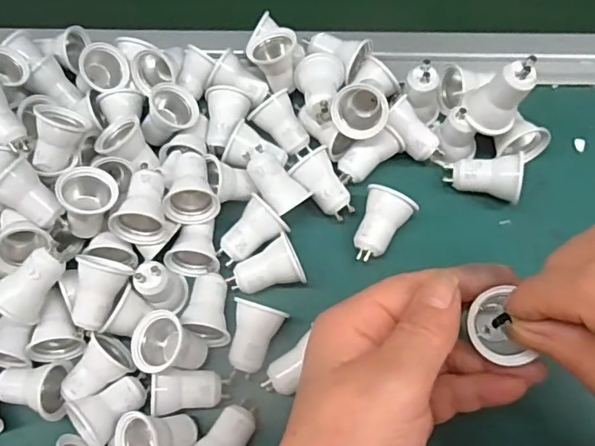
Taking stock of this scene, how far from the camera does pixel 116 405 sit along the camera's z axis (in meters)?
0.289

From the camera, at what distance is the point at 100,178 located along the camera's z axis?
307 millimetres

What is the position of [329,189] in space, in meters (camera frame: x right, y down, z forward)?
(0.020, -0.021, 0.347)

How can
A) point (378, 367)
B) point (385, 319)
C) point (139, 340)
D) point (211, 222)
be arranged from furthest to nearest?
point (211, 222)
point (139, 340)
point (385, 319)
point (378, 367)

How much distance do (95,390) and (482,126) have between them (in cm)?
28.2

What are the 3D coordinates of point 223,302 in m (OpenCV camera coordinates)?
(-0.046, 0.049, 0.322)

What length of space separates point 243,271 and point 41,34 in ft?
0.769

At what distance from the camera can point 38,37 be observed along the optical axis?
0.375 m

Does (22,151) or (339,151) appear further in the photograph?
(339,151)

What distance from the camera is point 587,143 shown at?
38.9 centimetres

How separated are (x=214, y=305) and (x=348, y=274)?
0.089 m

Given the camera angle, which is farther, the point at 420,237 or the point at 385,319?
the point at 420,237

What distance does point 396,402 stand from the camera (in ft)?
0.639

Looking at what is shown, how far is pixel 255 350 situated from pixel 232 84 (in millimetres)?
183

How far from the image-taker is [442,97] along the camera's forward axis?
39.6cm

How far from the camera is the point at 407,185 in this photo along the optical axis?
36.7 cm

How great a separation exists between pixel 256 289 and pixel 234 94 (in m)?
0.136

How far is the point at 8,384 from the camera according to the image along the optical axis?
0.297 meters

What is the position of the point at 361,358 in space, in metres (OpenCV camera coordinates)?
(0.025, 0.054, 0.214)

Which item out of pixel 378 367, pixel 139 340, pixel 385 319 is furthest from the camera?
pixel 139 340

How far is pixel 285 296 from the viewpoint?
0.336 metres

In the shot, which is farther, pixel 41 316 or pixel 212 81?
pixel 212 81

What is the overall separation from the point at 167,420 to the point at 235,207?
0.139 m
